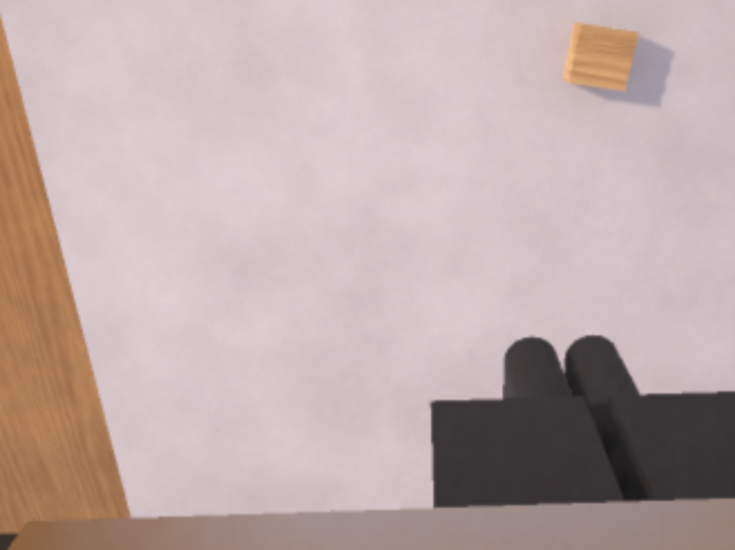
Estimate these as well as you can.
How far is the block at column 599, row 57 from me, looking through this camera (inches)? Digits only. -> 12.7
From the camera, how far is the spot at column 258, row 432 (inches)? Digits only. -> 16.4
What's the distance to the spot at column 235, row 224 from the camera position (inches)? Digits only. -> 14.8
